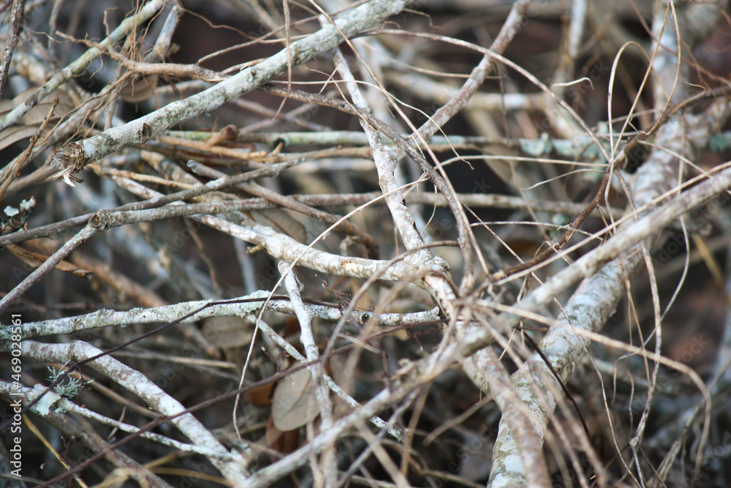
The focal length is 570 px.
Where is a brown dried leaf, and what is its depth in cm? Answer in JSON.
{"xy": [42, 258], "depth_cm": 31.0}
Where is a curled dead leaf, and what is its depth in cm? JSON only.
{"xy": [294, 402], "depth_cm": 32.8}
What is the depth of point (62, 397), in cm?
27.5
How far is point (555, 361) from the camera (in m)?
0.298
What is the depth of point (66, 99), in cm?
35.3
